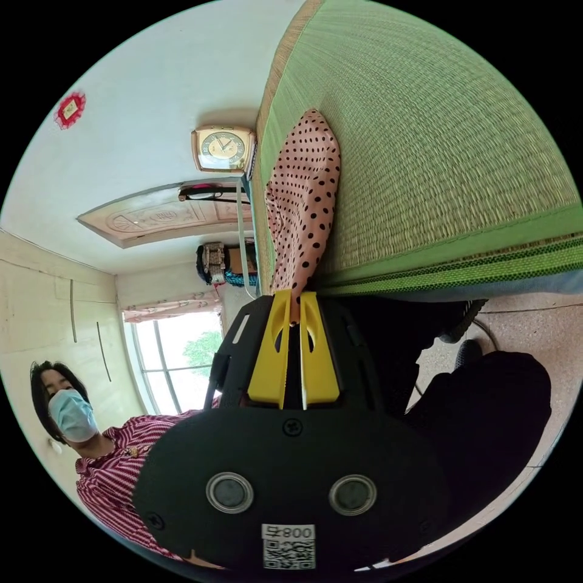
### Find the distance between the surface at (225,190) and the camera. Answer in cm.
117 cm.

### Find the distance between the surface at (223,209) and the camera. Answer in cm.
168 cm.

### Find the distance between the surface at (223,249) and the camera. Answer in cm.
241 cm.

